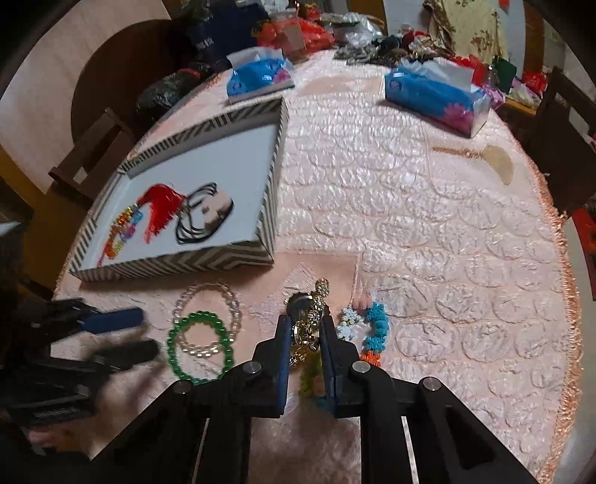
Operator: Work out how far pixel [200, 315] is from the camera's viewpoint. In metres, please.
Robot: 0.167 metres
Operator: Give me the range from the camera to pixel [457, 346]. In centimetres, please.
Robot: 11.5 centimetres
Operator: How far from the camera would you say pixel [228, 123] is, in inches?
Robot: 10.6 inches
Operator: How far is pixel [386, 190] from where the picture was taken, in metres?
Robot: 0.181 metres
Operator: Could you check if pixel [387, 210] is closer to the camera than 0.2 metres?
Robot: yes
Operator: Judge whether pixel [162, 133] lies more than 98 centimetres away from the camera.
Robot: no
